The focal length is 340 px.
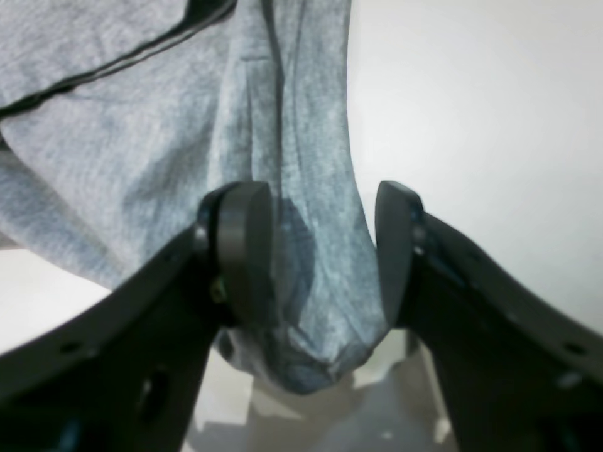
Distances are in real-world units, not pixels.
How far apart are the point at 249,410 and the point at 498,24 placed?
0.513 feet

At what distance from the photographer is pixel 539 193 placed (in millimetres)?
94

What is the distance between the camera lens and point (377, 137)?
0.109 m

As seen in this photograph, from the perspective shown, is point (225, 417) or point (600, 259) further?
point (225, 417)

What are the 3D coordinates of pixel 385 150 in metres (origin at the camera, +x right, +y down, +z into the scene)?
(0.027, -0.024, 0.108)

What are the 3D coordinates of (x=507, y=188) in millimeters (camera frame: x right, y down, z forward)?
(62, -11, 97)

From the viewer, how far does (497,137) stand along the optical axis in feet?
0.319

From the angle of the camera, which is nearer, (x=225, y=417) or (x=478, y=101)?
(x=478, y=101)

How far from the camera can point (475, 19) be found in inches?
3.90

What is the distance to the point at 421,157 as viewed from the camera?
10.5 cm

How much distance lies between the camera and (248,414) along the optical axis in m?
0.133

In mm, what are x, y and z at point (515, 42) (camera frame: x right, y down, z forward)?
(63, -55, 95)

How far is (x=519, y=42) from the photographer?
0.310ft

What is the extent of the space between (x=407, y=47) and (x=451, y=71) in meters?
0.016

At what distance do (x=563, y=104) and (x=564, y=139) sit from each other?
10mm

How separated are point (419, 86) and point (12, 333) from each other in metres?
0.205

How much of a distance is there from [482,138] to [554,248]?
0.039 m

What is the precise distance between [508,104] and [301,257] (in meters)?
0.078

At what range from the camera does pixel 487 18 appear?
9.8 cm

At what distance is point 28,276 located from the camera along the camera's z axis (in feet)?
0.553
